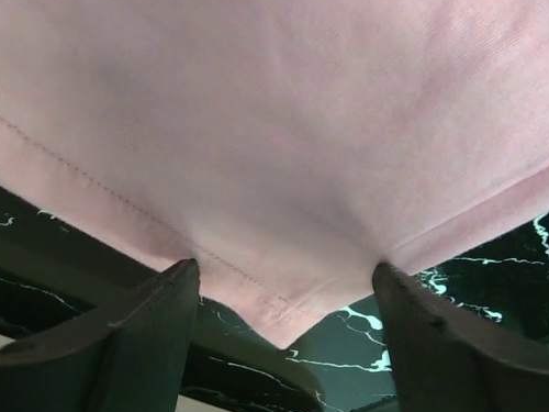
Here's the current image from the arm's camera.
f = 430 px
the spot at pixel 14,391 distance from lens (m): 0.052
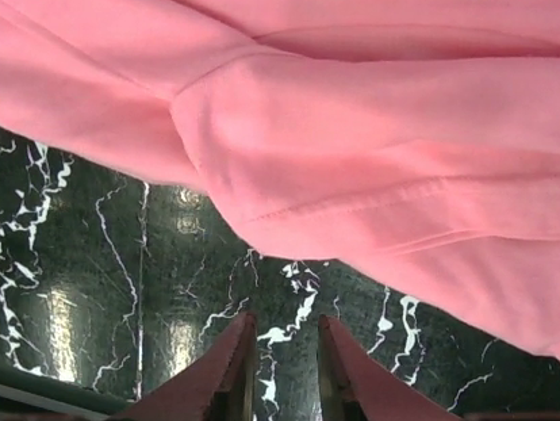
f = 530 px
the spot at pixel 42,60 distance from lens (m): 0.231
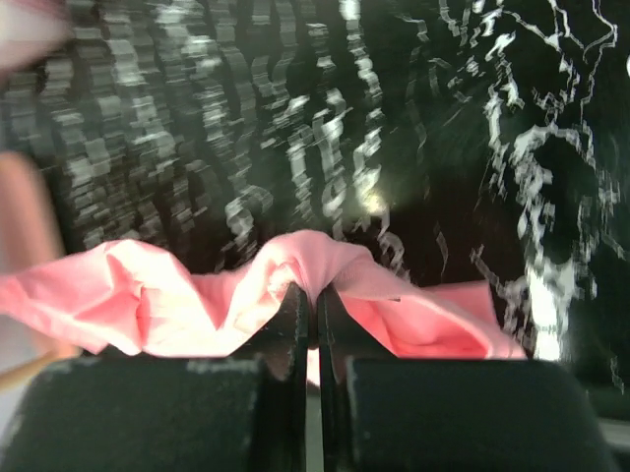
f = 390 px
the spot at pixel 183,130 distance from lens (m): 0.471
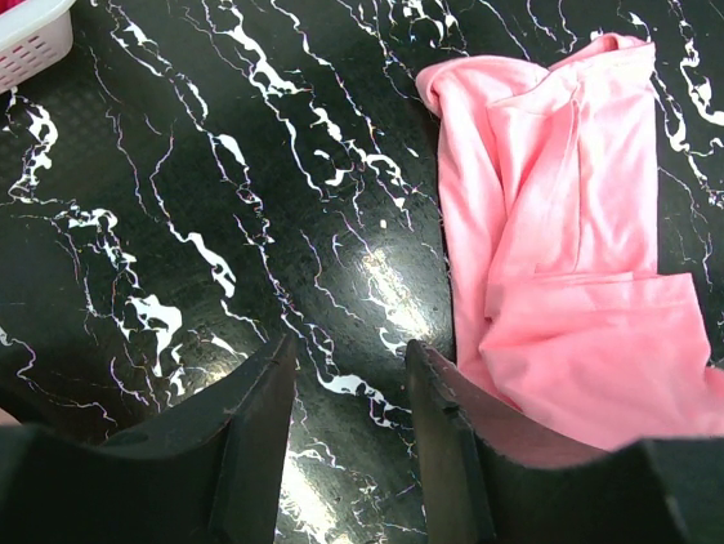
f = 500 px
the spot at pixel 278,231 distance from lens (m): 0.364
